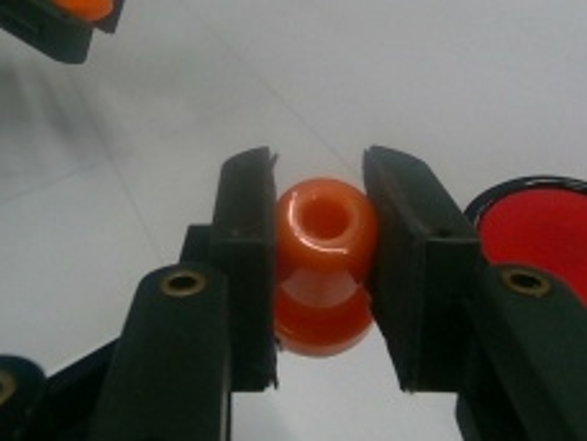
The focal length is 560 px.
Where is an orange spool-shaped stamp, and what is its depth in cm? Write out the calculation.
Pixel: (326, 219)
Edge pixels: (323, 355), (327, 181)
Apparent size = √((327 - 323)² + (355 - 181)²) = 174 px
True size ≈ 2.9 cm
Distance = focal length × true size / apparent size = 560 × 2.9 / 174 = 9.3 cm
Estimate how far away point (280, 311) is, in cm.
9.4
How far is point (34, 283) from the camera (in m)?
0.224
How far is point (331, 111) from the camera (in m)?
0.284
